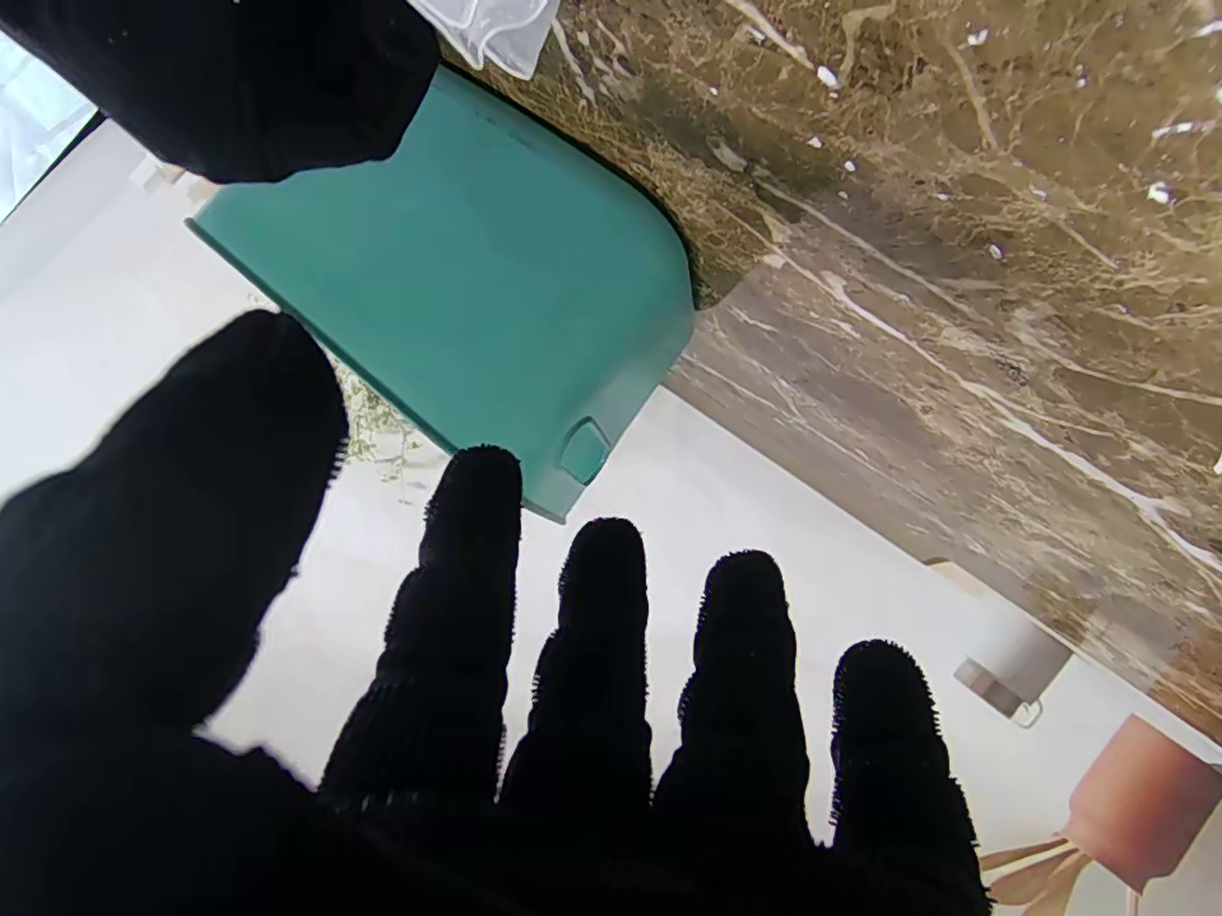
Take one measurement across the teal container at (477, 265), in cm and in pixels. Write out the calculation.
Real size ≈ 14.3 cm
Edges: (367, 381), (574, 147)
Apparent size = sqrt((574 - 367)^2 + (381 - 147)^2) = 312 px
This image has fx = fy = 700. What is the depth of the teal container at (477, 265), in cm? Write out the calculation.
Depth = focal length * real size / apparent size = 700 * 14.3 / 312 = 32.1 cm
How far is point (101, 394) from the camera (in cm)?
80.1
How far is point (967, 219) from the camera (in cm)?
19.7
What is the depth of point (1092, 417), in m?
0.235
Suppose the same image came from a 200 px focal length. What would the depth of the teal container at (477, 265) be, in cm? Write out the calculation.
Depth = focal length * real size / apparent size = 200 * 14.3 / 312 = 9.2 cm
